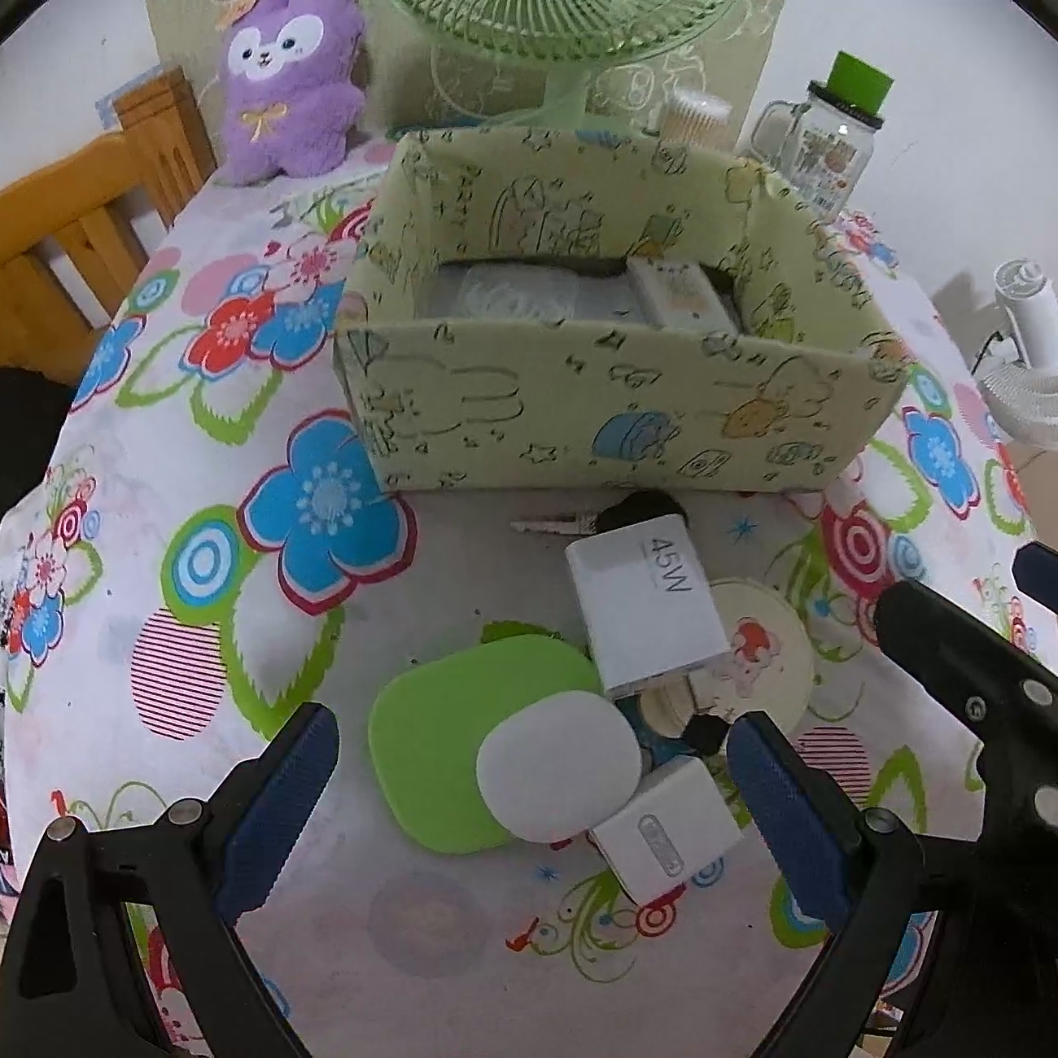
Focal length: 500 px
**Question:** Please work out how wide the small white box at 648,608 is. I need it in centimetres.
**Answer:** About 4.4 cm.

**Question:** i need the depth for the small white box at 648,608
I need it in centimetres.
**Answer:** About 16.4 cm.

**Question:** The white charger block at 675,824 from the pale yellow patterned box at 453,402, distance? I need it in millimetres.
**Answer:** About 156 mm.

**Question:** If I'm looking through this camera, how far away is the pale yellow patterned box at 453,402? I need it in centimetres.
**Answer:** About 14.5 cm.

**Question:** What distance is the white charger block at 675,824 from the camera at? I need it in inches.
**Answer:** About 5.9 in.

